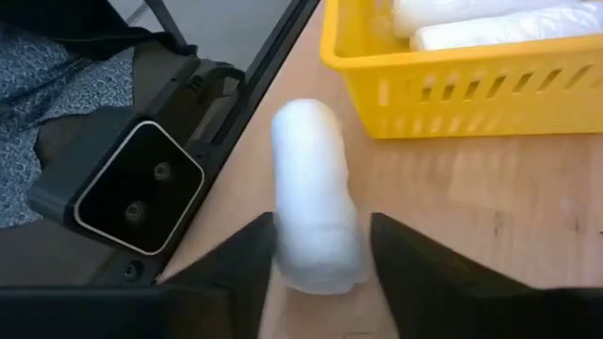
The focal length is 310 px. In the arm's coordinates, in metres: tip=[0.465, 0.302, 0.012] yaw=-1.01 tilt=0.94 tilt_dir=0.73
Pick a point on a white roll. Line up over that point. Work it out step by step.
White roll: pixel (316, 192)
Going straight down, the gripper lands at: (328, 223)
Gap right in the picture ~ -0.004 m
Gap up in the picture ~ 0.011 m
Picture right, in the arm's axes = (cos(yaw), sin(yaw)) = (cos(-1.01), sin(-1.01)) = (0.532, -0.847)
Picture up, in the arm's axes = (-sin(yaw), cos(yaw)) = (0.847, 0.532)
Move = gap right * picture right + gap up * picture up = -0.004 * (0.532, -0.847) + 0.011 * (0.847, 0.532) = (0.007, 0.009) m
Goal = tip + move = (0.465, 0.302) + (0.007, 0.009) = (0.472, 0.311) m
Length of the move = sqrt(0.007**2 + 0.009**2) = 0.011 m
Lined up to begin with (within 0.02 m)? 0.011 < 0.02, so yes
